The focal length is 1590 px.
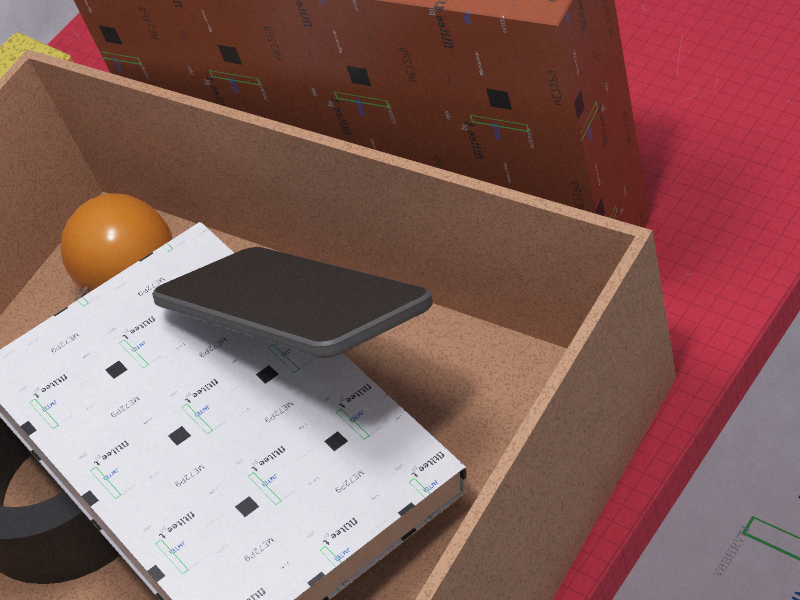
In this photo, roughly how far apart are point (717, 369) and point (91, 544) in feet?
1.100

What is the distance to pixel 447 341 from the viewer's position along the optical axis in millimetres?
873

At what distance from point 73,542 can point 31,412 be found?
0.229 ft

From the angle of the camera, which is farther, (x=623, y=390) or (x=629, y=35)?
(x=629, y=35)

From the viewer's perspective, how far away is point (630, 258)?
0.729 m

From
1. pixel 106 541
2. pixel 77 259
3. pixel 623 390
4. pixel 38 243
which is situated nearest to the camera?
pixel 623 390

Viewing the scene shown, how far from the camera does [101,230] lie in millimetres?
897

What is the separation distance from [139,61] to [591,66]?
265 millimetres

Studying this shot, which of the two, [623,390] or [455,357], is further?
[455,357]

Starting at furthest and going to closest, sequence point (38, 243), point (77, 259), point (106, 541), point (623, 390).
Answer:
point (38, 243) → point (77, 259) → point (106, 541) → point (623, 390)

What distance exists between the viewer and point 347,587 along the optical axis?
31.18 inches

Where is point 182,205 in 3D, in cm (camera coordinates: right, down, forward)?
(-13.2, -5.7, 96.4)

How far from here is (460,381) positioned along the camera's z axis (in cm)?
85.4

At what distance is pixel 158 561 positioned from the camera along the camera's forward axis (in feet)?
2.446

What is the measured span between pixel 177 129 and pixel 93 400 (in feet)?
0.566

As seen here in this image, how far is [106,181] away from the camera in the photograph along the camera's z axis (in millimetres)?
994

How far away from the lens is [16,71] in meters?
0.915

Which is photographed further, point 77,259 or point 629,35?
point 629,35

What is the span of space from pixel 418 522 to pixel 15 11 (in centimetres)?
82.3

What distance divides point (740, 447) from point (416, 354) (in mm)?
870

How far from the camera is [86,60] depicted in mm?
1098

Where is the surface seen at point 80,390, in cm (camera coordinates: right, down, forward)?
(-16.3, 4.6, 81.0)

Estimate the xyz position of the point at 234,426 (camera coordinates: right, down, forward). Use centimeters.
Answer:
(-8.2, 6.3, 79.2)
